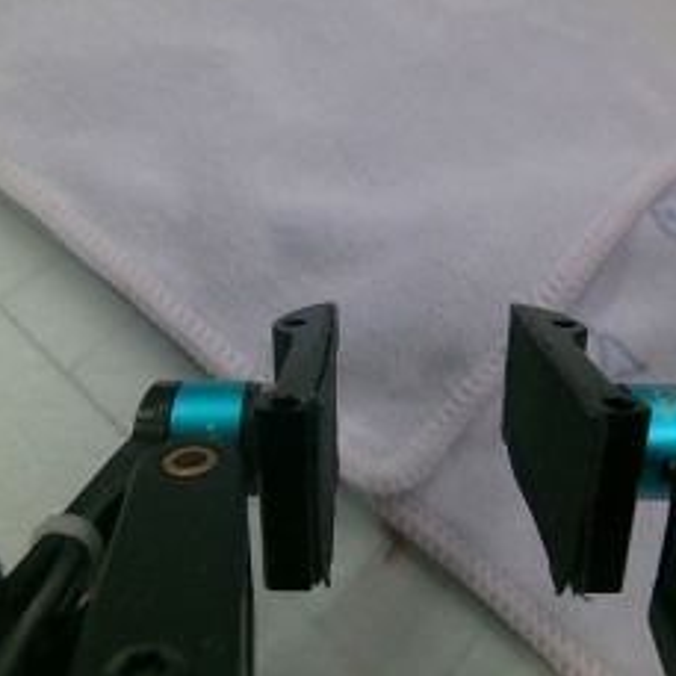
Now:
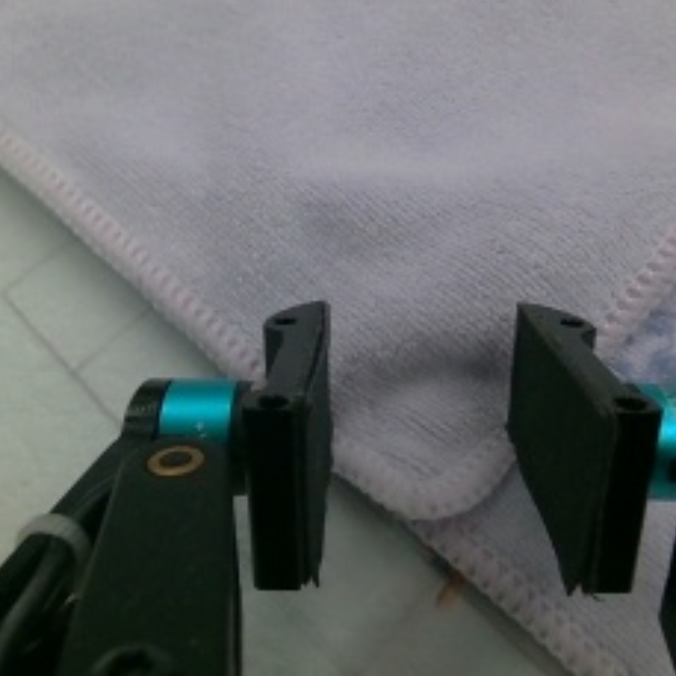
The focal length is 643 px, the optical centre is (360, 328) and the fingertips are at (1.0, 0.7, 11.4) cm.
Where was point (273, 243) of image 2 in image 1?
[246, 260]
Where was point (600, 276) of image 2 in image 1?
[518, 284]
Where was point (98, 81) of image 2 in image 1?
[86, 116]
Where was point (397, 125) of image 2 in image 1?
[349, 164]
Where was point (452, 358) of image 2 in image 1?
[399, 352]
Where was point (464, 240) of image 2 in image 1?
[407, 257]
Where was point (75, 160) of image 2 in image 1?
[67, 185]
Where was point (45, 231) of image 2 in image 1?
[36, 249]
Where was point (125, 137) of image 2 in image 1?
[110, 164]
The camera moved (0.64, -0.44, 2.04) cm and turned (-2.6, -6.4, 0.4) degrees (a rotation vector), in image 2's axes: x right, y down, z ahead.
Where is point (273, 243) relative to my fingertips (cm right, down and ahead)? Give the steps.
Match in image 1: (246, 260)
Lens distortion: small
Corrected for the turn = (246, 260) rotated by (2.6, 6.4, -0.4) degrees = (318, 232)
Disparity in x = 318 - 273 = 45 px
Pixels from centre = 318 - 360 = -42 px
Depth = (focal length * move right - pixels from centre * move ahead) / disparity = (643 * 0.64 - (-42) * 2.04) / 45 = (411.52 - (-85.68)) / 45 = 497.2 / 45 = 11.0 cm
Right of the camera = (x - centre x) * depth / focal length = (273 - 360) * 11.0 / 643 = -1.5 cm
Down from the camera = (y - centre y) * depth / focal length = (243 - 328) * 11.0 / 643 = -1.5 cm
From the fingertips = (right, down, depth) - fingertips = (-1.5, -1.5, 11.0) - (1.0, 0.7, 11.4) = (-2.5, -2.2, -0.4) cm
Between the fingers? no
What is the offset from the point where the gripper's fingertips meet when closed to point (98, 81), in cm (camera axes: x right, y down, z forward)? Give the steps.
Match in image 1: (86, 116)
Lens distortion: small
Corrected for the turn = (86, 116) rotated by (2.6, 6.4, -0.4) degrees = (162, 94)
Disparity in x = 162 - 98 = 64 px
Pixels from centre = 162 - 360 = -198 px
Depth = (focal length * move right - pixels from centre * move ahead) / disparity = (643 * 0.64 - (-198) * 2.04) / 64 = (411.52 - (-403.92)) / 64 = 815.44 / 64 = 12.7 cm
Right of the camera = (x - centre x) * depth / focal length = (98 - 360) * 12.7 / 643 = -5.2 cm
Down from the camera = (y - centre y) * depth / focal length = (81 - 328) * 12.7 / 643 = -4.9 cm
From the fingertips = (right, down, depth) - fingertips = (-5.2, -4.9, 12.7) - (1.0, 0.7, 11.4) = (-6.2, -5.6, 1.3) cm
Between the fingers? no
